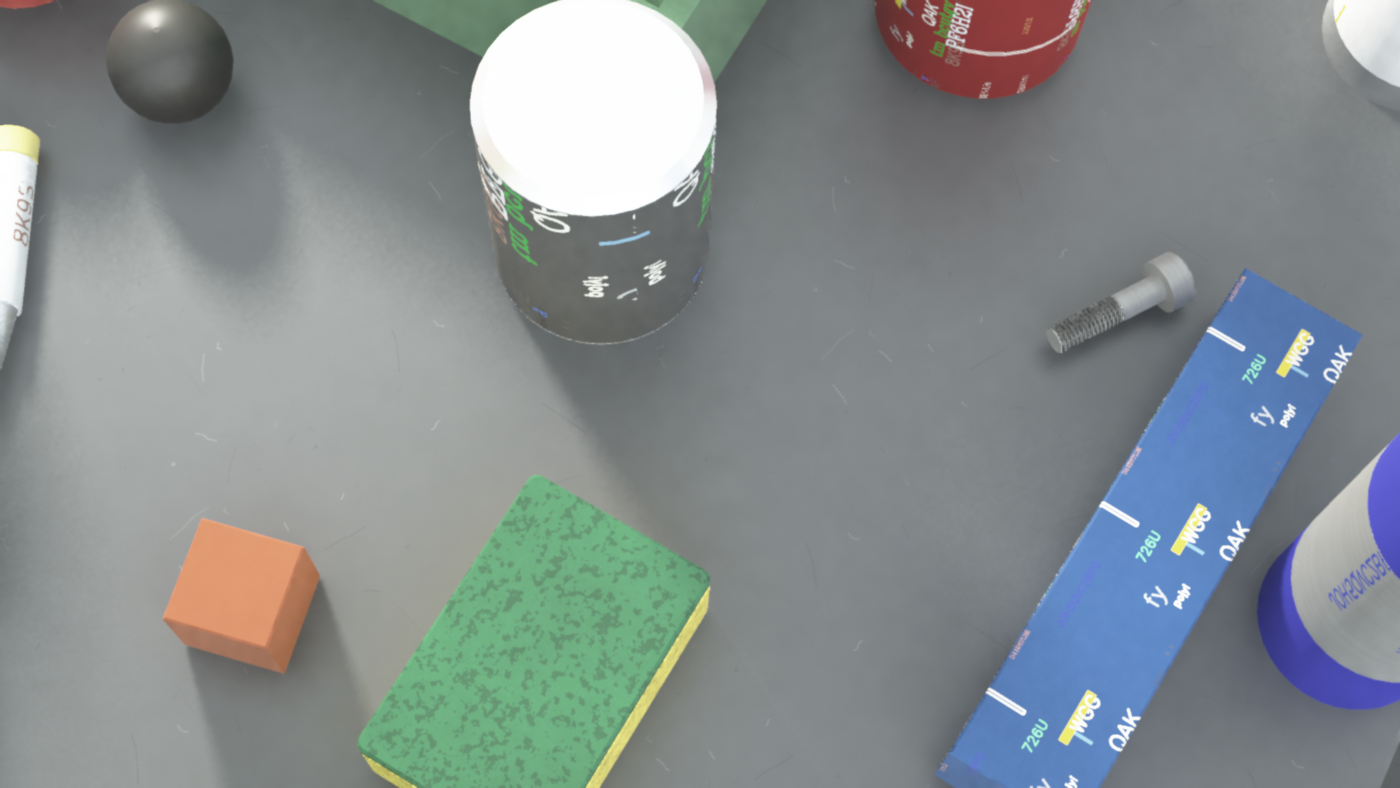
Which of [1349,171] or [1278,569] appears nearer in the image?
[1278,569]

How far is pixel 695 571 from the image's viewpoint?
0.654 metres

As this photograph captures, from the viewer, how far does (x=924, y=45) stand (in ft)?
2.396

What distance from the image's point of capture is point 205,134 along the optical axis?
2.444 feet

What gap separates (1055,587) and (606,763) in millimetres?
149

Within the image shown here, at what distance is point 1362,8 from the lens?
0.729 metres

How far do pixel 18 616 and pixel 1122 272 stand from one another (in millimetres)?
389

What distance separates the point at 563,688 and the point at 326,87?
9.70 inches

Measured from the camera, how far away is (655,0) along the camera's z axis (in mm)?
764

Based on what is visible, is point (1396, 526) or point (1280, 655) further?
point (1280, 655)

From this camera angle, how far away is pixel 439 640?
0.645 meters

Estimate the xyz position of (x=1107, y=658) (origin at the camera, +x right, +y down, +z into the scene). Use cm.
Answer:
(12.5, 8.1, 64.6)

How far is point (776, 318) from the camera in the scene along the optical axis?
2.376 ft

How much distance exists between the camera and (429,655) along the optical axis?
0.643 m

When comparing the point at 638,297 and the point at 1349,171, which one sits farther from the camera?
the point at 1349,171

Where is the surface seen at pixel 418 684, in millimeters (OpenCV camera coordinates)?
(-86, 88, 640)

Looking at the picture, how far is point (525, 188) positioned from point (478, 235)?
0.116 m
